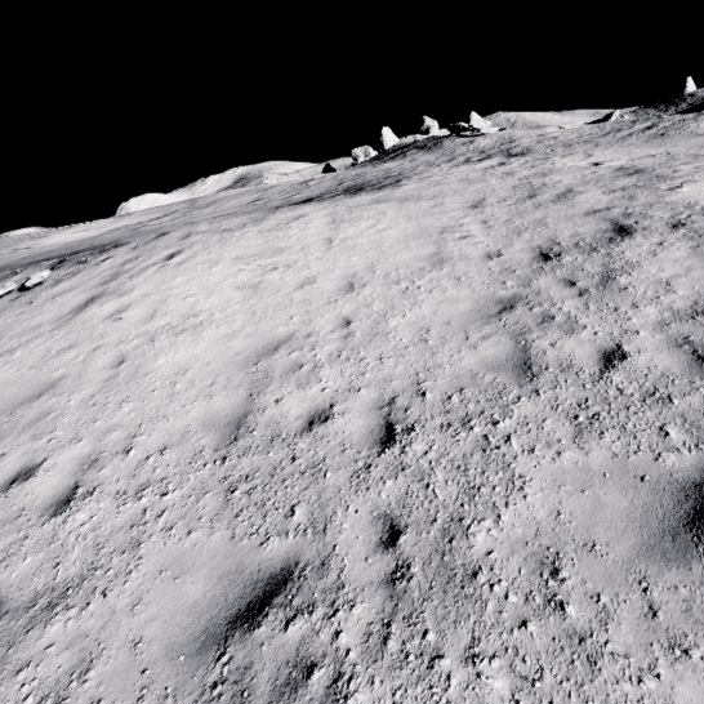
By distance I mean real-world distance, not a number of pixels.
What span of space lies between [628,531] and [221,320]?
23.5 ft

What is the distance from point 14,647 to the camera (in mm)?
3703

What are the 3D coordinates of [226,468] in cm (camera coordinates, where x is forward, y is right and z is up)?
(514, -159, -148)

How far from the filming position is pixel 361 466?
15.7 ft

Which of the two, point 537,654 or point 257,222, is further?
point 257,222

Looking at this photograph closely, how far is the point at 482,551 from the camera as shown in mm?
3693

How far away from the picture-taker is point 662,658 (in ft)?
9.23

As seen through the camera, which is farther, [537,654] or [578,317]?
[578,317]

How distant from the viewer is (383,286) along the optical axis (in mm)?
8458

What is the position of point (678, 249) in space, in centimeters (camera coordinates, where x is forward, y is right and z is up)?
(809, 631, 196)

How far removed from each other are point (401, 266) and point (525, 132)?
99.9 feet

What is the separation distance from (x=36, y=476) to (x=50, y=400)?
5.84 feet

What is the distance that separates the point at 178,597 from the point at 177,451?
2050 mm

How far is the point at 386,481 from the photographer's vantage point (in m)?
4.53

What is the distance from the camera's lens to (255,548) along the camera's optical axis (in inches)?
162

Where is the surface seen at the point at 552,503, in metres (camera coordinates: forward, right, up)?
(3.97, 1.96, -1.48)

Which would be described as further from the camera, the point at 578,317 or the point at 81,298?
the point at 81,298

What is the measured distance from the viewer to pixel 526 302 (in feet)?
23.7

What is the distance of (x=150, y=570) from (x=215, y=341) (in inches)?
165

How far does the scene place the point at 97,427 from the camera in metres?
6.09

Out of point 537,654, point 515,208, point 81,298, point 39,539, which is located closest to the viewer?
point 537,654

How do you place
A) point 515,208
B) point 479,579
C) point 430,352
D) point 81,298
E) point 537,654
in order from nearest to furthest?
point 537,654 < point 479,579 < point 430,352 < point 81,298 < point 515,208

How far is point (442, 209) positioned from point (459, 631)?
1118 cm
